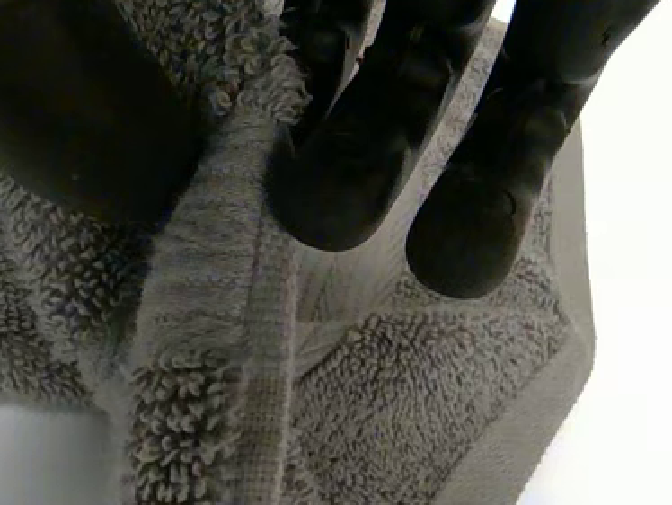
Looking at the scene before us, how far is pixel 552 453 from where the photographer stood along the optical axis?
208 millimetres

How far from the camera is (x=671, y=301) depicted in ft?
0.953

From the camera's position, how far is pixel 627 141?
37.0 cm

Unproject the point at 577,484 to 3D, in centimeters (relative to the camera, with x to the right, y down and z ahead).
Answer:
(6.7, 6.6, 20.6)

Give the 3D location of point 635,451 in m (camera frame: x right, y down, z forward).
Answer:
(0.090, 0.061, 0.225)

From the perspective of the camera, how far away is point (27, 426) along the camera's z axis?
5.18 inches

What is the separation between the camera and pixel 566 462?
0.208m

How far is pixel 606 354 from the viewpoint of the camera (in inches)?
9.79

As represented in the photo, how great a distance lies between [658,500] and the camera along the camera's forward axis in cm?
21.6

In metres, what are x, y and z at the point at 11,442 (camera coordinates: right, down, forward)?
(-0.063, 0.037, 0.130)

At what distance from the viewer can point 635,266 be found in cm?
29.4

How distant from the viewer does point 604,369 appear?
24.3 centimetres
